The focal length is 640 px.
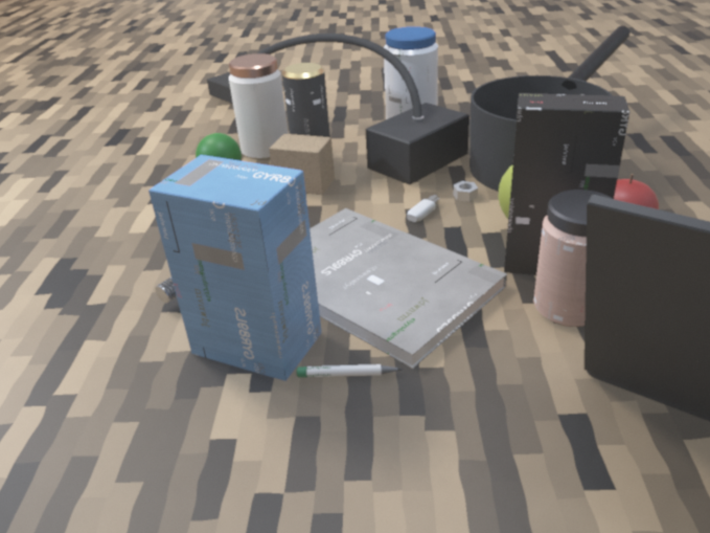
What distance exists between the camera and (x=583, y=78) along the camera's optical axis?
0.824 metres

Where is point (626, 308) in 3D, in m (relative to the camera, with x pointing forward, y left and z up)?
(0.411, -0.177, -0.027)

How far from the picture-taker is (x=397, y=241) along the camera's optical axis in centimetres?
66.3

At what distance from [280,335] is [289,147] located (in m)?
0.340

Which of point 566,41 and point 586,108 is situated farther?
point 566,41

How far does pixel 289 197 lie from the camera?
470 millimetres

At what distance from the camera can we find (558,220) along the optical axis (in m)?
0.510

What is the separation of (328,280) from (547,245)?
206 millimetres

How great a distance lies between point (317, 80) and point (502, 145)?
0.780 ft

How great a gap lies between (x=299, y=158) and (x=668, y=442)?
0.502 meters

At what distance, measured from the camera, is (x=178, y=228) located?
479mm

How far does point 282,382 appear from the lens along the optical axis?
1.721 ft

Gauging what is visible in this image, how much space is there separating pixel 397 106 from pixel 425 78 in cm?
5.6

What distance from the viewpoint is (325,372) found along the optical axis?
1.712 ft

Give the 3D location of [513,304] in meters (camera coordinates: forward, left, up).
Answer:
(0.591, -0.148, -0.035)

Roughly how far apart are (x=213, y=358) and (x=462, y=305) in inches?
8.77

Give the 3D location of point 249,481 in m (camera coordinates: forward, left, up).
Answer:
(0.447, 0.073, -0.149)

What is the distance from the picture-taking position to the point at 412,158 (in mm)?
780

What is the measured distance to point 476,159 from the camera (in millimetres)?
787
